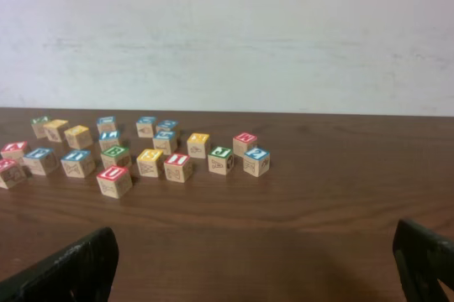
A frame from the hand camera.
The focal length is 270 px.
Tell me the sideways offset of the block @ x=114, y=180 relative to the end effector.
Answer: Measured sideways from the fingers, the position of the block @ x=114, y=180 is 0.176 metres left.
Along the approach vector, what's the offset from the TCP to the block @ x=114, y=180?
Answer: The forward offset of the block @ x=114, y=180 from the gripper's fingertips along the gripper's pointing direction is 0.231 metres.
